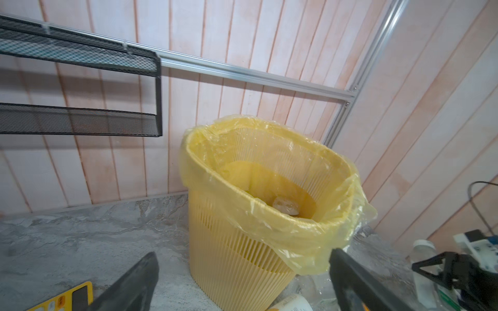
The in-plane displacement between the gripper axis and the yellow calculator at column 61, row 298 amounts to 12.3 inches to the left and 9.7 inches down.
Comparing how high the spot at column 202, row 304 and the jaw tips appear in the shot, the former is lower.
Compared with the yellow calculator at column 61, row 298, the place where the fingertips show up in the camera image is higher.
